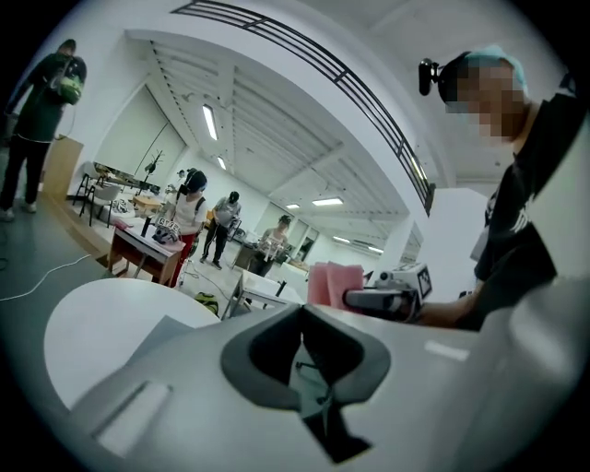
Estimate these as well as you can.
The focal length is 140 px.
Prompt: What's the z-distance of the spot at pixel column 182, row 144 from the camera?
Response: 152.3in

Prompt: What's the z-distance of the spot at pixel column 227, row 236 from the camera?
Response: 116.3in

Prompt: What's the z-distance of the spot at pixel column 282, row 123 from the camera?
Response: 79.7in

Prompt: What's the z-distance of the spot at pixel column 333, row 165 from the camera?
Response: 99.1in

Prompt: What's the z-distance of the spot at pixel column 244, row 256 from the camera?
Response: 135.4in

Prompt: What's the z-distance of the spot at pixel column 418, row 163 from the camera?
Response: 92.6in

